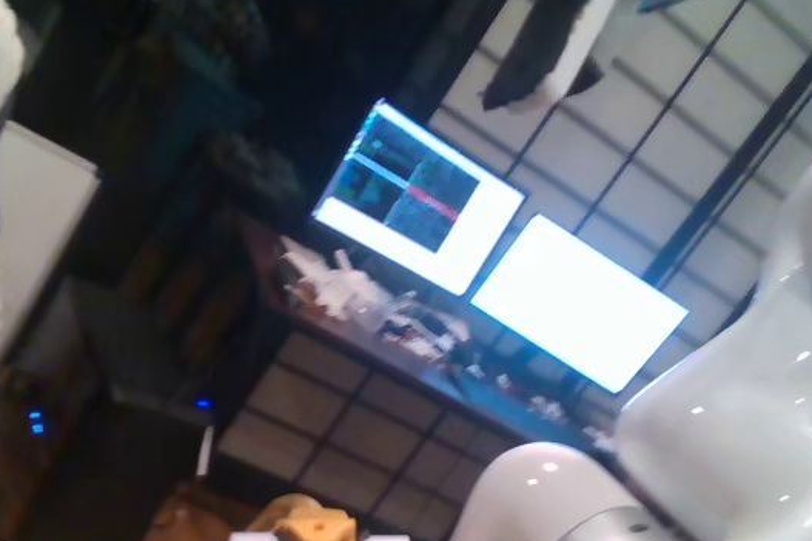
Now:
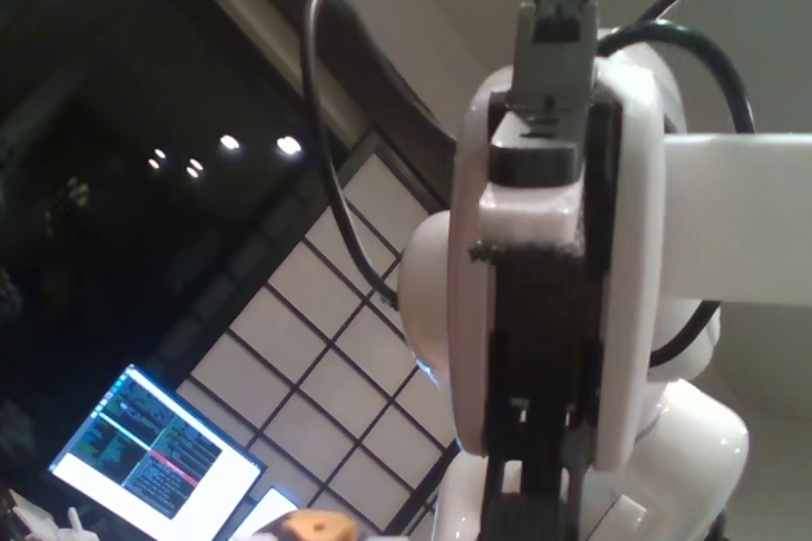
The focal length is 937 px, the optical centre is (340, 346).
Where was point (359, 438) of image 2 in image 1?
[632, 151]
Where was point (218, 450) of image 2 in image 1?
[475, 182]
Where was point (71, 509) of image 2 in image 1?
[339, 251]
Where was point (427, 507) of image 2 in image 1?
[711, 222]
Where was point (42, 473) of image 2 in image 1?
[307, 219]
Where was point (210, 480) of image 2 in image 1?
[470, 212]
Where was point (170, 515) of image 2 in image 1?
[433, 250]
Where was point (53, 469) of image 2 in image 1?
[316, 214]
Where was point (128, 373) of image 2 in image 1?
[377, 110]
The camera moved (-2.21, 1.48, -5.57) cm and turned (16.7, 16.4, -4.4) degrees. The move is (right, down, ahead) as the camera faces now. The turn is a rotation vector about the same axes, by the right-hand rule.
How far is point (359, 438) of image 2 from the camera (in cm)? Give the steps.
In image 1: (632, 151)
Lens distortion: small
Corrected for the turn = (632, 151) rotated by (-16.7, -16.4, 4.4) degrees = (354, 443)
Parallax in x = 354 − 359 = -5 px, too small to triangulate
Estimated depth ≈ 277.0 cm
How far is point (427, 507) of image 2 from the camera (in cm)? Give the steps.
In image 1: (711, 222)
Lens distortion: small
Corrected for the turn = (711, 222) rotated by (-16.7, -16.4, 4.4) degrees = (423, 515)
Parallax in y = 515 − 507 = 8 px, too small to triangulate
Estimated depth ≈ 288.2 cm
